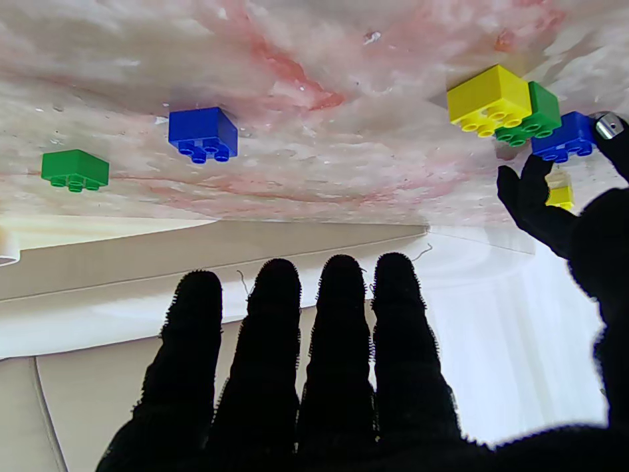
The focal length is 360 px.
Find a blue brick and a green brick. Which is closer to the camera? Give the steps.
Blue brick: at (203, 131), depth ≈ 21.4 cm
Green brick: at (76, 170), depth ≈ 26.6 cm
Comparison: 21.4 < 26.6
Closer: blue brick
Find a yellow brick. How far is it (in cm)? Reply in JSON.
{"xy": [490, 100], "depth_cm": 18.9}
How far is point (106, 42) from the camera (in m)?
0.159
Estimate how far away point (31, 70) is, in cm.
17.4
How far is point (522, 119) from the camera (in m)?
0.206
